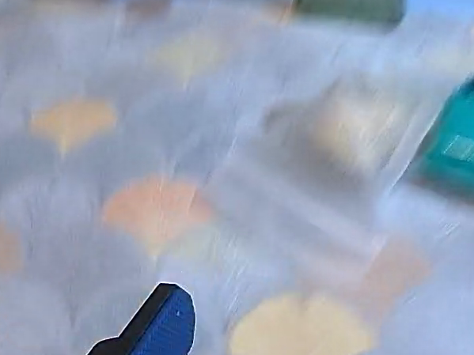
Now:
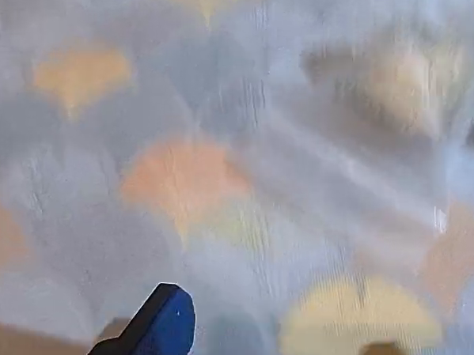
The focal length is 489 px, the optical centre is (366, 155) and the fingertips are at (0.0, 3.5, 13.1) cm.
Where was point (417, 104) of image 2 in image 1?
[354, 149]
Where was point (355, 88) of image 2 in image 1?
[302, 135]
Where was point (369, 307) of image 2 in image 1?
[309, 318]
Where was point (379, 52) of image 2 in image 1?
[323, 104]
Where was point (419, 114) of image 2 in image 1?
[357, 157]
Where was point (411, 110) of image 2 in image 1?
[349, 154]
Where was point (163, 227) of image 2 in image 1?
[138, 248]
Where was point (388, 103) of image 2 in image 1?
[330, 148]
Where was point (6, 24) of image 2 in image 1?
[9, 72]
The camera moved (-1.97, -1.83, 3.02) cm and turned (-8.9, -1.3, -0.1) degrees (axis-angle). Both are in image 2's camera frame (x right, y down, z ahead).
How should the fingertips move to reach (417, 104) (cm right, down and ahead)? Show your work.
In image 1: (354, 149)
Lens distortion: small
Without the rotation = (354, 149) rotated by (8.9, 1.3, 0.1) degrees = (365, 72)
Shift in x = 365 - 417 = -52 px
Pixels from centre = 365 - 366 = -1 px
Depth = (focal length · move right - pixels from centre · move ahead) / shift = (489 · (-1.97) - (-1) · 3.02) / (-52) = (-963.33 - (-3.02)) / (-52) = -960.31 / (-52) = 18.5 cm
Right of the camera = (x - centre x) · depth / focal length = (417 - 366) · 18.5 / 489 = 1.9 cm
Down from the camera = (y - centre y) · depth / focal length = (104 - 155) · 18.5 / 489 = -1.9 cm
From the fingertips = (right, down, depth) - fingertips = (1.9, -1.9, 18.5) - (0.0, 3.5, 13.1) = (1.9, -5.4, 5.4) cm
Would closing now pinch that exact spot? no
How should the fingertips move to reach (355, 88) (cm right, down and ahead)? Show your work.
In image 1: (302, 135)
Lens distortion: small
Without the rotation = (302, 135) rotated by (8.9, 1.3, 0.1) degrees = (312, 58)
Shift in x = 312 - 355 = -43 px
Pixels from centre = 312 - 366 = -54 px
Depth = (focal length · move right - pixels from centre · move ahead) / shift = (489 · (-1.97) - (-54) · 3.02) / (-43) = (-963.33 - (-163.08)) / (-43) = -800.25 / (-43) = 18.6 cm
Right of the camera = (x - centre x) · depth / focal length = (355 - 366) · 18.6 / 489 = -0.4 cm
Down from the camera = (y - centre y) · depth / focal length = (88 - 155) · 18.6 / 489 = -2.5 cm
From the fingertips = (right, down, depth) - fingertips = (-0.4, -2.5, 18.6) - (0.0, 3.5, 13.1) = (-0.4, -6.0, 5.5) cm
Would closing now pinch that exact spot? no
